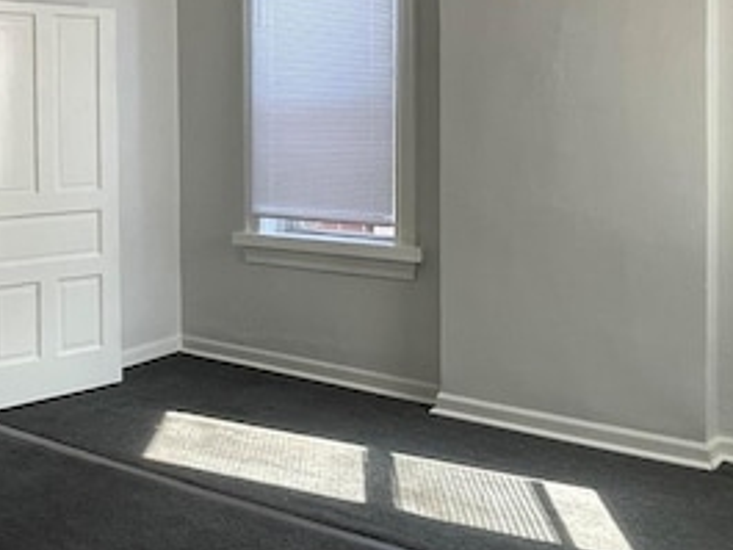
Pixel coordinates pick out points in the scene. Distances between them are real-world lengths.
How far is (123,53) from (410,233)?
1905 millimetres

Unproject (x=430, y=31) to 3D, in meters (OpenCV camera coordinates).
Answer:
(0.30, -1.21, 4.94)

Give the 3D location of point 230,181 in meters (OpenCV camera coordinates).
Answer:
(-0.78, -0.54, 5.68)

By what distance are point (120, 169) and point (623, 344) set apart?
9.02ft

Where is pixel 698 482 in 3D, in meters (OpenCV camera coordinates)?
(1.24, 0.77, 4.31)

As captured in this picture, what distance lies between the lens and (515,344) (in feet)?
15.7

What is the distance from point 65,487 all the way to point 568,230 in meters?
2.40

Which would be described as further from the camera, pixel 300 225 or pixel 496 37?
pixel 300 225

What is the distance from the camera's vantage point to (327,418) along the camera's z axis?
493 cm

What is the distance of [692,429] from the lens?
176 inches

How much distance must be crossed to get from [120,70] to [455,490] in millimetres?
2906

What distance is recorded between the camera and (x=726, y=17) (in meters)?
4.22

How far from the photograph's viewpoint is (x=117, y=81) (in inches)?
211

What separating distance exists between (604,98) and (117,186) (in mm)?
2551

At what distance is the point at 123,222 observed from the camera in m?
5.56

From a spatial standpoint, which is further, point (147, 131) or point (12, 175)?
point (147, 131)

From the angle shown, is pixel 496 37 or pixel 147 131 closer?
pixel 496 37

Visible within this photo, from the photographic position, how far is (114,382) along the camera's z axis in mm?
5363

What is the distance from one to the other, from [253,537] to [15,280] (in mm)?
1990

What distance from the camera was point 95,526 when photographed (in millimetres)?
3615

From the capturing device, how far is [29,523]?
11.8 ft
